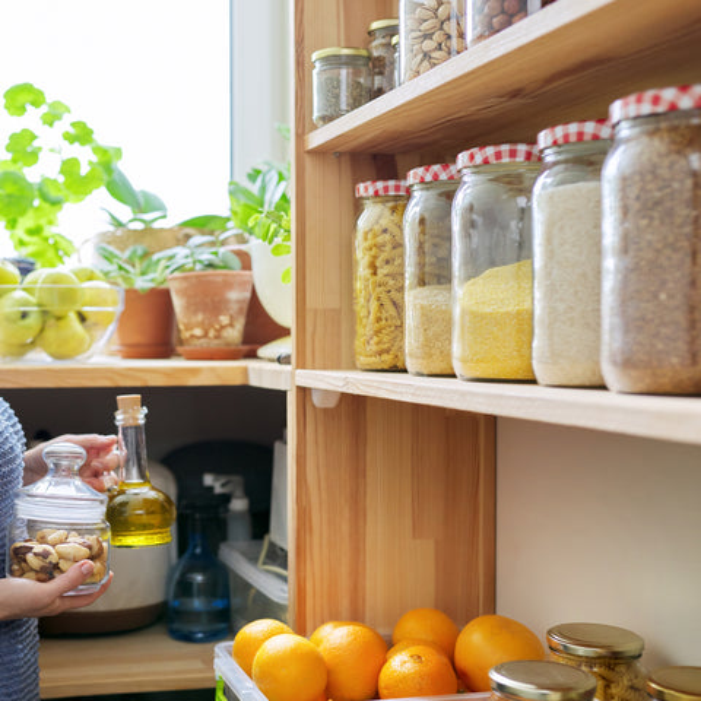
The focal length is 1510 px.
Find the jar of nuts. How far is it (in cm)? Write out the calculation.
Position in the image: (59, 523)
Opposite edges: (63, 443), (70, 593)
Size in pixels = sqrt((70 - 63)**2 + (593 - 443)**2) = 150 px
True size ~ 17.4 cm
Depth = focal length * true size / size in pixels = 1510 * 17.4 / 150 = 175.2 cm
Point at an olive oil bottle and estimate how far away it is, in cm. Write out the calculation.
Position in the image: (135, 485)
Opposite edges: (127, 395), (143, 546)
Size in pixels = sqrt((143 - 127)**2 + (546 - 395)**2) = 152 px
True size ~ 18.3 cm
Depth = focal length * true size / size in pixels = 1510 * 18.3 / 152 = 181.8 cm
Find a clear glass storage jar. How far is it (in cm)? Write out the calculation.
Position in the image: (568, 254)
Opposite edges: (565, 383), (571, 123)
Size in pixels = sqrt((571 - 565)**2 + (383 - 123)**2) = 260 px
True size ~ 24.2 cm
Depth = focal length * true size / size in pixels = 1510 * 24.2 / 260 = 140.5 cm
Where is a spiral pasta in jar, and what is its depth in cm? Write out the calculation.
Position in the image: (380, 275)
Opposite edges: (378, 368), (381, 180)
Size in pixels = sqrt((381 - 378)**2 + (368 - 180)**2) = 188 px
True size ~ 22.2 cm
Depth = focal length * true size / size in pixels = 1510 * 22.2 / 188 = 178.3 cm
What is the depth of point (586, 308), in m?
1.385
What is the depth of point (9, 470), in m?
1.906
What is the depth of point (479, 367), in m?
1.515
